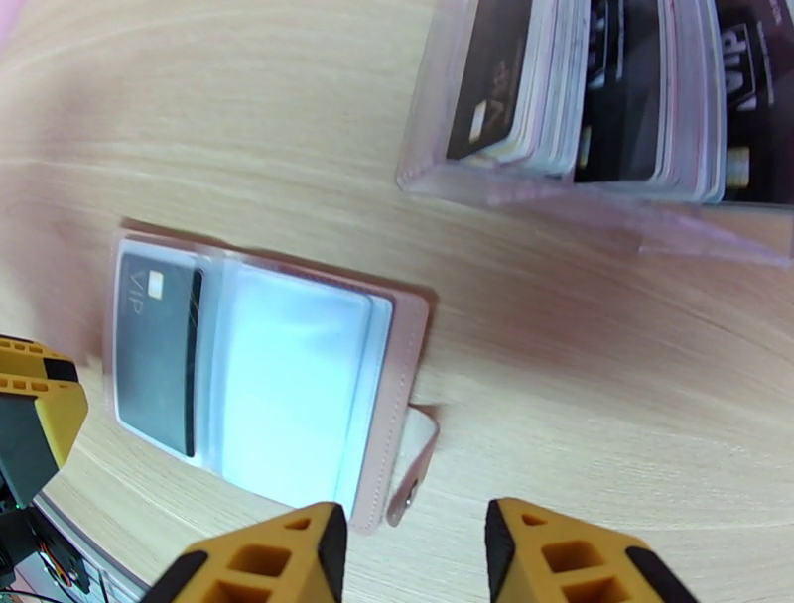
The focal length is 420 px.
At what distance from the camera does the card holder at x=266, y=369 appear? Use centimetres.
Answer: 16.1
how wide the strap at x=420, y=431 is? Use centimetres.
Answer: 1.3
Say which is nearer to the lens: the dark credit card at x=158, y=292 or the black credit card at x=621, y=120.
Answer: black credit card
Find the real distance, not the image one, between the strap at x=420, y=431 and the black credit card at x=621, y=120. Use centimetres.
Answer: 12.6
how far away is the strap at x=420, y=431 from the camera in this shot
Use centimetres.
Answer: 15.5
